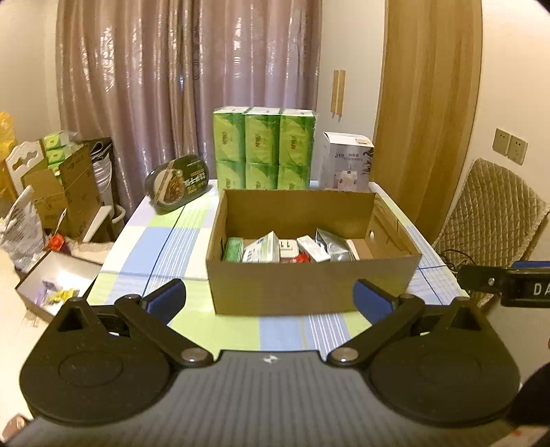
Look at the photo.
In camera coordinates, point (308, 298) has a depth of 39 cm.
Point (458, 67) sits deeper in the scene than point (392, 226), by 25 cm.
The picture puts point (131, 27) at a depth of 102 cm.
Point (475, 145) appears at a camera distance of 80 cm.
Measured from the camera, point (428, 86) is 76 cm away.
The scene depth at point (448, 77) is 74 cm.
